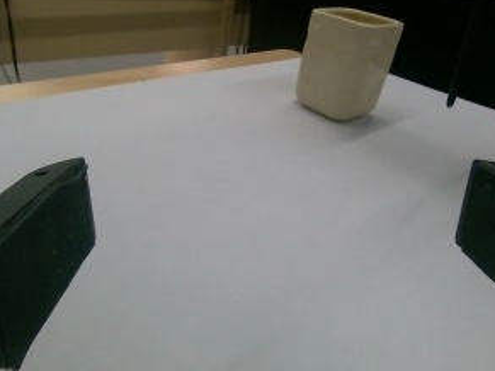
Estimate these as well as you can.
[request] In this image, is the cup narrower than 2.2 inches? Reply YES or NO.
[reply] NO.
